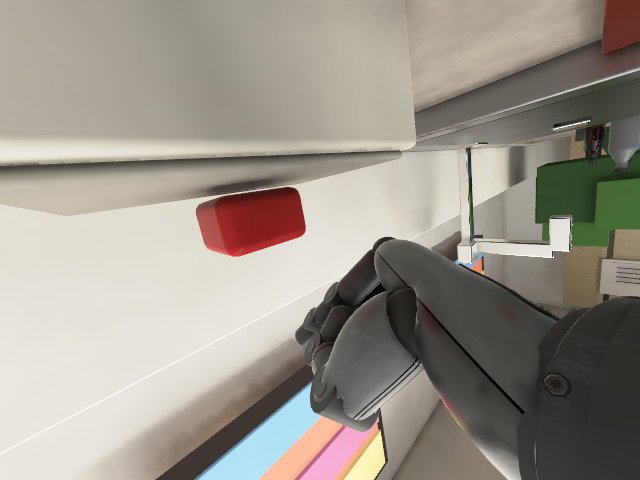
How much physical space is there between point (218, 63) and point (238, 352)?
0.935 meters

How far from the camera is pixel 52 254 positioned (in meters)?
0.251

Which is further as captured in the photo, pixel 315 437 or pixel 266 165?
pixel 315 437

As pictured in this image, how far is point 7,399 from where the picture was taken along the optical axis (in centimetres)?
23.5

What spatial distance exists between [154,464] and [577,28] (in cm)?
121.1

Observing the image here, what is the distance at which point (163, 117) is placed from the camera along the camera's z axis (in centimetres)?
5.7

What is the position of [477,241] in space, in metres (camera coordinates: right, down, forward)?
(0.496, 0.005, 0.719)

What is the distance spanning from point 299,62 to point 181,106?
0.046m

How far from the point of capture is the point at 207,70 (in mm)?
63

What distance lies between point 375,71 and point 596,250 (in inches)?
149.49

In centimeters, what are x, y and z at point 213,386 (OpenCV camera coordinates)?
(-36.4, 50.1, 78.2)

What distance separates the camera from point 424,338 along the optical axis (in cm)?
6.7

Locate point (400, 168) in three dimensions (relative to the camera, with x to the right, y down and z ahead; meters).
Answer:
(0.244, -0.216, 0.692)

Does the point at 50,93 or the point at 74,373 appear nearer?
the point at 50,93

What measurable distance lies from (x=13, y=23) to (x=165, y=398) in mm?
929

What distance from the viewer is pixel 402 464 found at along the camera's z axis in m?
1.638

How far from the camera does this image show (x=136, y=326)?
0.300 meters

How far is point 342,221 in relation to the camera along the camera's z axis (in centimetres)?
54.0

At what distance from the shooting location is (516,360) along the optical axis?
0.048 metres

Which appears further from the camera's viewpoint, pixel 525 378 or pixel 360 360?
pixel 360 360

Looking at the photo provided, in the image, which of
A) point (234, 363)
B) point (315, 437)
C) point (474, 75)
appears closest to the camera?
point (474, 75)

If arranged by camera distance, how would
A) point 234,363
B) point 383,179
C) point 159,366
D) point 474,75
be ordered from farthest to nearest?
point 234,363 > point 383,179 > point 159,366 > point 474,75

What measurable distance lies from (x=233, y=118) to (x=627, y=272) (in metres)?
3.903
